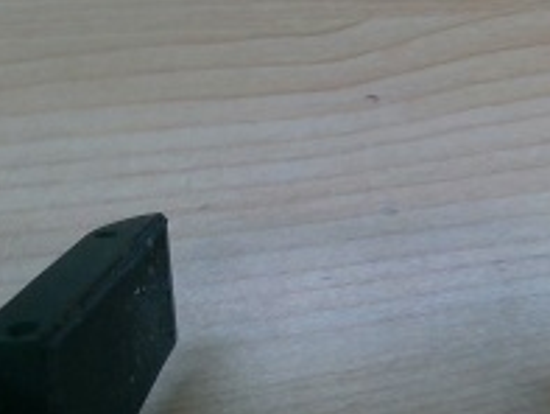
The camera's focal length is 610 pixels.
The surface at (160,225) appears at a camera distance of 91 mm.
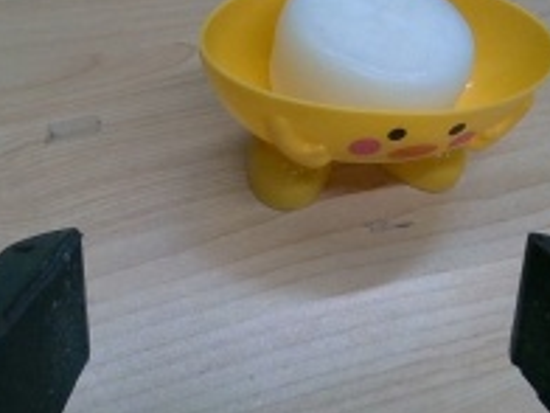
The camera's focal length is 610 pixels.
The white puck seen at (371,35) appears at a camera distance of 194 mm.
